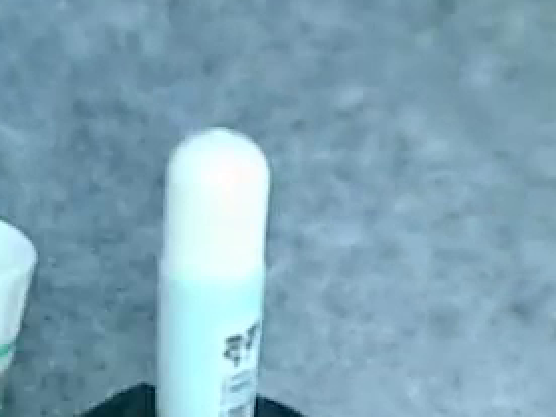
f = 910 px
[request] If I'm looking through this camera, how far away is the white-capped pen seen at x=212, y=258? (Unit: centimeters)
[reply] Roughly 10.8 centimeters.
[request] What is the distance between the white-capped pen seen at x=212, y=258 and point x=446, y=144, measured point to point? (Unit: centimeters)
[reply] It comes to 4.0 centimeters.
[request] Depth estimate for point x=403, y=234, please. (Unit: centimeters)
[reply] I'd estimate 13.3 centimeters.
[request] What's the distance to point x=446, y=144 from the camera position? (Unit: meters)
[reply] About 0.128 meters from the camera.
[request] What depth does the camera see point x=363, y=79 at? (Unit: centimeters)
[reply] 12.4 centimeters, roughly.
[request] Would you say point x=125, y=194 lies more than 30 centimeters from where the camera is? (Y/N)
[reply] N
